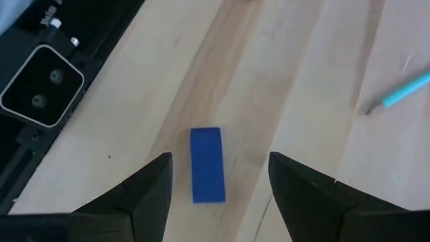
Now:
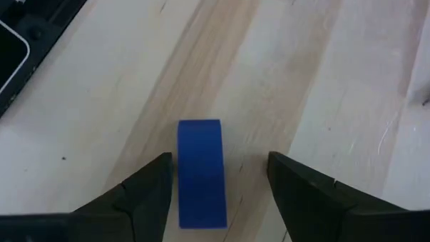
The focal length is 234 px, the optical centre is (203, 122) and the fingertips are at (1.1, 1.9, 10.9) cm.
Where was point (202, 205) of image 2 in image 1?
[208, 186]
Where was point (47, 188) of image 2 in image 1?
[99, 177]
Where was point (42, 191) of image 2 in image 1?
[95, 180]
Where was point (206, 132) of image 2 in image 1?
[210, 136]
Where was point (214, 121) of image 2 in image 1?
[215, 129]
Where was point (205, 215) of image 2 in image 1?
[210, 193]
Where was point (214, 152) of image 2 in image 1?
[215, 151]
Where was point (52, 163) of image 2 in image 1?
[101, 160]
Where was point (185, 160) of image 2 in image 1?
[196, 155]
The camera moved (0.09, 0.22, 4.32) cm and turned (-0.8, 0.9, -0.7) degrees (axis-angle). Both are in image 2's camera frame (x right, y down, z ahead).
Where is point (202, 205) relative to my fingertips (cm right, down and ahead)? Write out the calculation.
Match in image 1: (208, 186)
Lens distortion: small
Without the rotation = (208, 186) rotated by (0.8, -0.9, 0.7) degrees = (204, 183)
Shift in y = 183 - 205 = -22 px
Pixels from centre = 183 - 122 = 61 px
Depth = (focal length * move down - pixels from centre * move ahead) / shift = (234 * 0.22 - 61 * 4.32) / (-22) = (51.48 - 263.52) / (-22) = -212.04 / (-22) = 9.6 cm
Right of the camera = (x - centre x) * depth / focal length = (202 - 203) * 9.6 / 234 = 0.0 cm
Down from the camera = (y - centre y) * depth / focal length = (205 - 122) * 9.6 / 234 = 3.4 cm
Offset = (right, down, depth) - fingertips = (0.0, 3.4, 9.6) - (1.1, 1.9, 10.9) = (-1.1, 1.5, -1.3) cm
Between the fingers? maybe
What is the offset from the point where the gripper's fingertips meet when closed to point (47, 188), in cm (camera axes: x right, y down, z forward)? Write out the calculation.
Match in image 1: (99, 177)
Lens distortion: small
Without the rotation = (99, 177) rotated by (0.8, -0.9, 0.7) degrees = (94, 173)
Shift in x = 94 - 47 = 47 px
Pixels from centre = 94 - 203 = -109 px
Depth = (focal length * move right - pixels from centre * move ahead) / shift = (234 * 0.09 - (-109) * 4.32) / 47 = (21.06 - (-470.88)) / 47 = 491.94 / 47 = 10.5 cm
Right of the camera = (x - centre x) * depth / focal length = (47 - 203) * 10.5 / 234 = -7.0 cm
Down from the camera = (y - centre y) * depth / focal length = (188 - 122) * 10.5 / 234 = 3.0 cm
Offset = (right, down, depth) - fingertips = (-7.0, 3.0, 10.5) - (1.1, 1.9, 10.9) = (-8.1, 1.1, -0.4) cm
Between the fingers? no
